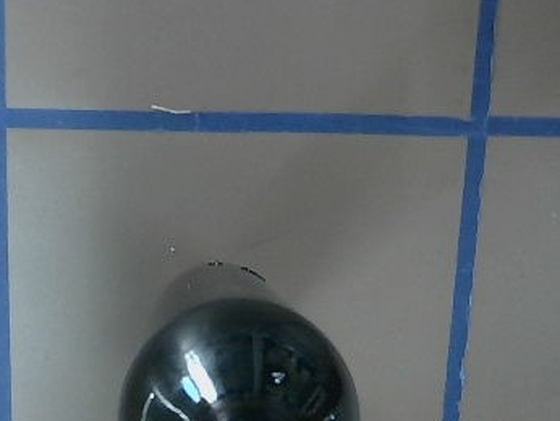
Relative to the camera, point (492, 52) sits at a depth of 15.4 inches.
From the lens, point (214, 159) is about 14.8 inches away.
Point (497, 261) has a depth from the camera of 16.0 inches.
